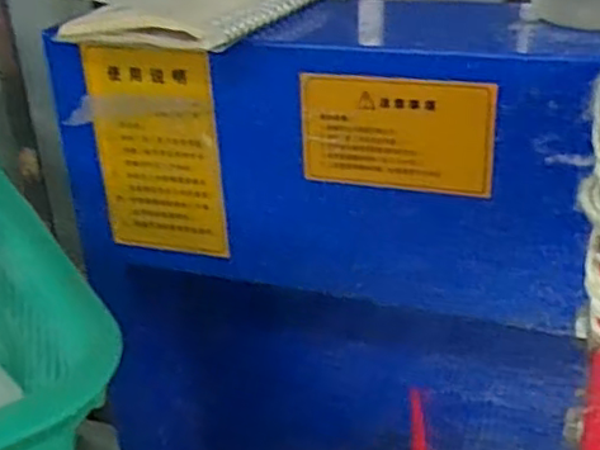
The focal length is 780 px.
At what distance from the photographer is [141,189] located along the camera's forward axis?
18.45 inches

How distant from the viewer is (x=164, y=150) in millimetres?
452

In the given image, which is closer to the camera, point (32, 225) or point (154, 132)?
point (32, 225)

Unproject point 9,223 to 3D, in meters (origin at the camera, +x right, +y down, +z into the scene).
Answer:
(-0.153, -0.001, 0.410)

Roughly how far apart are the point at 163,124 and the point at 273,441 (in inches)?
15.45

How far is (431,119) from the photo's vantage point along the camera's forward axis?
389 millimetres

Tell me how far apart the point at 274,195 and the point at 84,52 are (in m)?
0.134

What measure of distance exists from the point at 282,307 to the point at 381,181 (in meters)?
0.367

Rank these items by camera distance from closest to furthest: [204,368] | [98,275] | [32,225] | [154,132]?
[32,225]
[154,132]
[98,275]
[204,368]

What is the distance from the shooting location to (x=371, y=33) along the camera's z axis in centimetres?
50.7

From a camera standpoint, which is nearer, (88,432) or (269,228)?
(269,228)

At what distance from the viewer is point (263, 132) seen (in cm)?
42.6

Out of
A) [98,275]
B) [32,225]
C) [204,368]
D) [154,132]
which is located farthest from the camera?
[204,368]

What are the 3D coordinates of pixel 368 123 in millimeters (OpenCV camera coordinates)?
(35, -53, 400)

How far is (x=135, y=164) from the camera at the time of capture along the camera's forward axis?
461 millimetres

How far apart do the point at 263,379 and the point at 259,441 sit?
0.058m

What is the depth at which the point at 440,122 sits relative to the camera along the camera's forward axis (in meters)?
0.388

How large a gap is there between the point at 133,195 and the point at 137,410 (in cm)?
27.5

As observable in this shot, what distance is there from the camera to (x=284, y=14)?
0.435 meters

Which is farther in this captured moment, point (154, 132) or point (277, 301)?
point (277, 301)

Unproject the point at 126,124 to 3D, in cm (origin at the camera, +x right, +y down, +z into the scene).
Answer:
(-10.1, -5.8, 44.9)

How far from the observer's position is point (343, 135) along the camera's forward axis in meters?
0.407

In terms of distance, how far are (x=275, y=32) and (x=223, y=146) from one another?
0.230 feet
